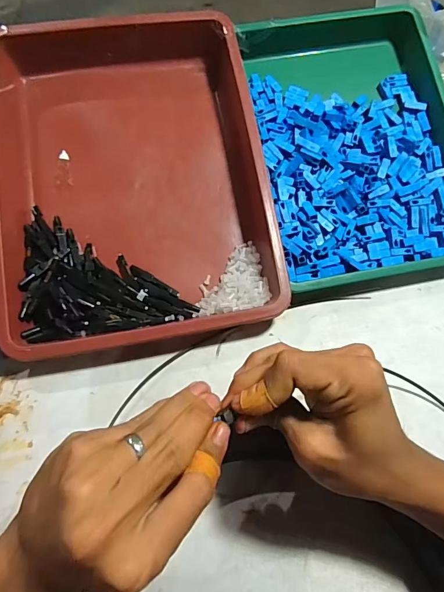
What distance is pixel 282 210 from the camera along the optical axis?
41.1 centimetres

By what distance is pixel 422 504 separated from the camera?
22.1 centimetres

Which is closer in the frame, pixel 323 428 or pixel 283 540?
pixel 323 428

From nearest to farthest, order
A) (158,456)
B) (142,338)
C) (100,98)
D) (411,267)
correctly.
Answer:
(158,456)
(142,338)
(411,267)
(100,98)

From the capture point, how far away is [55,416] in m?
0.35

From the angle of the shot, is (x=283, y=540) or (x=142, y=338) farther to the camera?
(x=142, y=338)

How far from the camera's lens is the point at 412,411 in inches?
13.32

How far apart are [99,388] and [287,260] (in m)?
0.22

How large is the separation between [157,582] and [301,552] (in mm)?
106

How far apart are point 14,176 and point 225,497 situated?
1.235ft

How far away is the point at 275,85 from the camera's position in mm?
459

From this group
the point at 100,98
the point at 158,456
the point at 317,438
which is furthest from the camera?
the point at 100,98

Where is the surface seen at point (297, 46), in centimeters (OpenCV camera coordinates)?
(9.0, -29.9, 45.8)

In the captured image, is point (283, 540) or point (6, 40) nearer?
point (283, 540)

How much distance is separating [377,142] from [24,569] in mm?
474

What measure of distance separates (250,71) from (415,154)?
22.0 cm

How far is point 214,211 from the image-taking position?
0.43 meters

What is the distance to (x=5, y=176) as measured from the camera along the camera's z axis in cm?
41.1

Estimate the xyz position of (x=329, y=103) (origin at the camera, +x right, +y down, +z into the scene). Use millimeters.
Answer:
(128, -227, 452)

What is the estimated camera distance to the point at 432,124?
17.63 inches

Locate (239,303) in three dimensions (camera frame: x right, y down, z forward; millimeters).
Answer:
(18, 7, 388)

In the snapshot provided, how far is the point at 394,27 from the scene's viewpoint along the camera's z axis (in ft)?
1.52

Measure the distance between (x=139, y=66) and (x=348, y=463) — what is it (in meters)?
0.47
